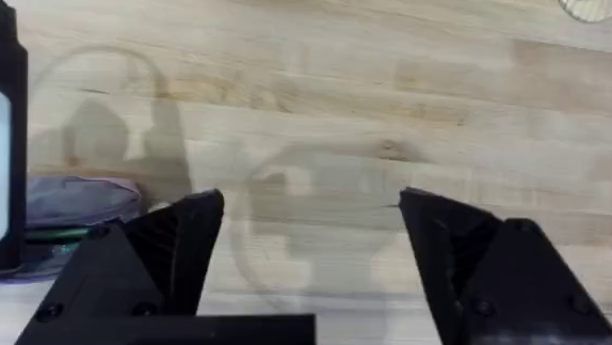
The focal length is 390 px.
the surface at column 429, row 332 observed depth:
0.50 meters.
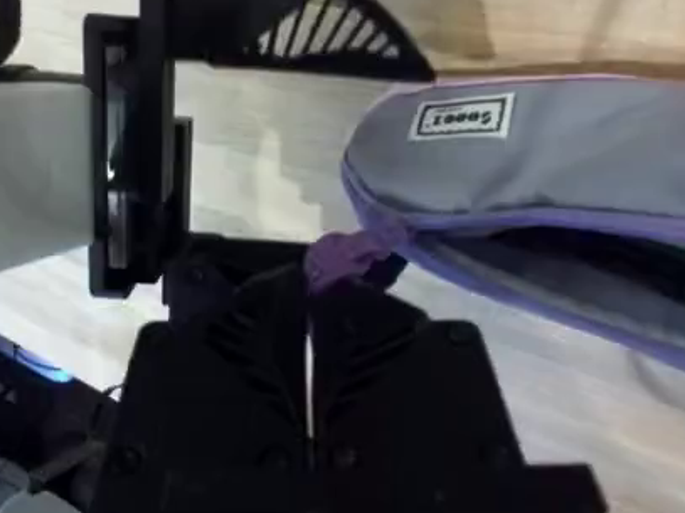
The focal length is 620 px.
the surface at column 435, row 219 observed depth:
0.23 meters.
